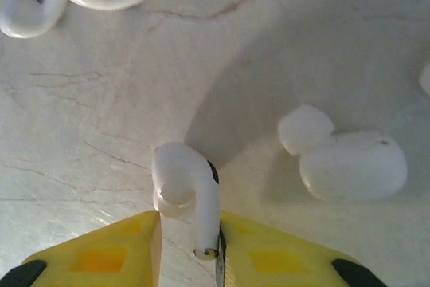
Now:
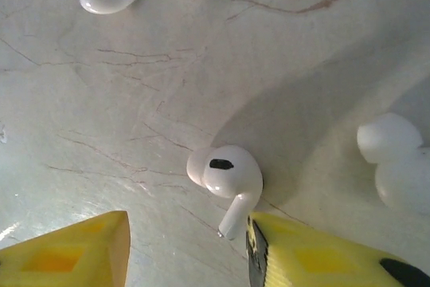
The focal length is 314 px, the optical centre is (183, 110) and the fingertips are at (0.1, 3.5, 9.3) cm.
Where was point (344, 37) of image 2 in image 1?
[254, 38]
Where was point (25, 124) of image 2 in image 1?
out of view
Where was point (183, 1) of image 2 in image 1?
[103, 17]
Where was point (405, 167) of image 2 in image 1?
[322, 155]
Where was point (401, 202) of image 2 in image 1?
[322, 188]
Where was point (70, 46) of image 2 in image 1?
[3, 73]
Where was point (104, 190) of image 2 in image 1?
[59, 216]
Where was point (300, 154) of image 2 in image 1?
[234, 155]
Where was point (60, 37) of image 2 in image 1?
out of view
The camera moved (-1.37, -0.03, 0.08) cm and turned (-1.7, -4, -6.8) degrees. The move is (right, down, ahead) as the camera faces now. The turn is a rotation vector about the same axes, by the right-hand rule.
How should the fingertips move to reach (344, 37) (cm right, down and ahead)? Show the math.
In image 1: (254, 38)
Lens distortion: small
Without the rotation = (254, 38) rotated by (1.7, 4, 6.8) degrees = (287, 37)
Shift in x = 287 - 344 = -57 px
Pixels from centre = 287 - 183 = 104 px
Depth = (focal length * move right - pixels from centre * move ahead) / shift = (314 * (-1.37) - 104 * 0.08) / (-57) = (-430.18 - 8.32) / (-57) = -438.5 / (-57) = 7.7 cm
Right of the camera = (x - centre x) * depth / focal length = (344 - 183) * 7.7 / 314 = 3.9 cm
Down from the camera = (y - centre y) * depth / focal length = (37 - 110) * 7.7 / 314 = -1.8 cm
Offset = (right, down, depth) - fingertips = (3.9, -1.8, 7.7) - (0.1, 3.5, 9.3) = (3.8, -5.3, -1.6) cm
Between the fingers? no
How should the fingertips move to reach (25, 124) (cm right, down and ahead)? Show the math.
In image 1: out of view, so can't triangulate
Depth ~ 15.0 cm
Right of the camera = (x - centre x) * depth / focal length = (25 - 183) * 15.0 / 314 = -7.5 cm
Down from the camera = (y - centre y) * depth / focal length = (124 - 110) * 15.0 / 314 = 0.7 cm
Offset = (right, down, depth) - fingertips = (-7.5, 0.7, 15.0) - (0.1, 3.5, 9.3) = (-7.6, -2.8, 5.7) cm
Between the fingers? no
